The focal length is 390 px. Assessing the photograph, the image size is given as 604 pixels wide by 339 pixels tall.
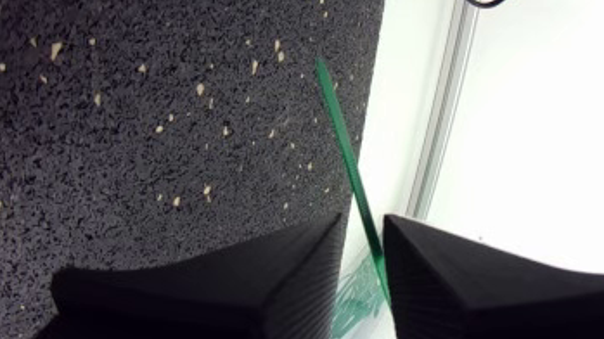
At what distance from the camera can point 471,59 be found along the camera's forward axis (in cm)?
64.0

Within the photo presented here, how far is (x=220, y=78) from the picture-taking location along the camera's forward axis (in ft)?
0.608

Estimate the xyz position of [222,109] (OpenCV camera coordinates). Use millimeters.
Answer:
(-41, -29, 195)

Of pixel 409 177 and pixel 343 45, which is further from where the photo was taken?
pixel 409 177

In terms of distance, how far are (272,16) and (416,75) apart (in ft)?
1.191

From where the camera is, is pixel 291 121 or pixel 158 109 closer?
pixel 158 109

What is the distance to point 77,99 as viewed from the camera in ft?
0.406

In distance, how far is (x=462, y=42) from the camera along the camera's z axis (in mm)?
606

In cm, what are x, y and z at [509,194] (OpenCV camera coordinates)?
(40.8, 5.9, 70.4)

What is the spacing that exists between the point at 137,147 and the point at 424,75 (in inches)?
19.53

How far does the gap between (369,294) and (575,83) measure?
0.493m

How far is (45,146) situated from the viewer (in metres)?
0.119

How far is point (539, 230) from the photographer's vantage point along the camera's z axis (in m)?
0.697

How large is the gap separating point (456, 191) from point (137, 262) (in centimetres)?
71.2

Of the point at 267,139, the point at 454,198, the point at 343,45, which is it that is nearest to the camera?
the point at 267,139

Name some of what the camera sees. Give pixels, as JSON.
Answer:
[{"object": "strap", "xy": [346, 156]}]

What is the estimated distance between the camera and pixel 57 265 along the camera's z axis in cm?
13.7

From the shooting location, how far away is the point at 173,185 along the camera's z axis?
186 mm
